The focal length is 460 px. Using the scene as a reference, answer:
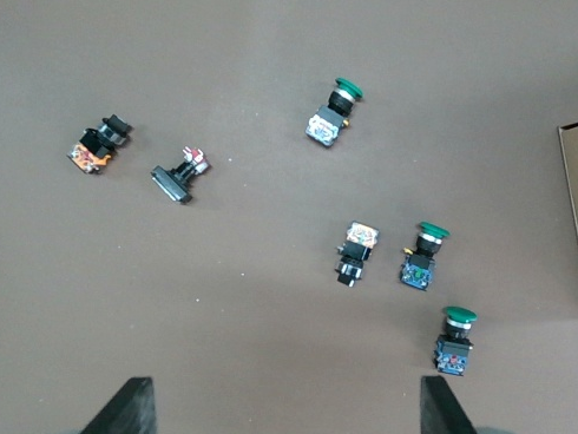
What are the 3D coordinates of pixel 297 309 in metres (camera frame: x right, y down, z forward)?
(0.012, 0.118, 0.578)

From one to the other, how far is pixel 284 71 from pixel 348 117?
9.8cm

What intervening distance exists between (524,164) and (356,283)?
254 mm

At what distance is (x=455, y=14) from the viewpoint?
1.802 feet

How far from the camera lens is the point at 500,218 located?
0.550 metres

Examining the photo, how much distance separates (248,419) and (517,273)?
0.390 metres

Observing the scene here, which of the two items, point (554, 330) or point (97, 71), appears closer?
point (554, 330)

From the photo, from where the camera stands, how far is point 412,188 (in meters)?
0.560

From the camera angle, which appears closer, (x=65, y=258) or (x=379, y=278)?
(x=379, y=278)

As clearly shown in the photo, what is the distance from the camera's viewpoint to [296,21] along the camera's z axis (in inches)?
22.41

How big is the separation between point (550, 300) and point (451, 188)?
0.617 ft

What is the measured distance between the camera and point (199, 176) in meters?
0.586

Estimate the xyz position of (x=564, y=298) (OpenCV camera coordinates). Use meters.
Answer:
(0.344, 0.103, 0.544)

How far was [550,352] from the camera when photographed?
547 millimetres

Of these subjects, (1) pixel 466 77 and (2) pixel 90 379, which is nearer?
(1) pixel 466 77

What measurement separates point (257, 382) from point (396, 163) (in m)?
0.331

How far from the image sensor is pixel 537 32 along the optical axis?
540 mm

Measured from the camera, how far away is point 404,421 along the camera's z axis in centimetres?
56.8

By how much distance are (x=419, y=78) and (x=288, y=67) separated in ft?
0.532

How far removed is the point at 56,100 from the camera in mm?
602

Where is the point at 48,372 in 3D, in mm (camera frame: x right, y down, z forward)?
(-316, 205, 613)
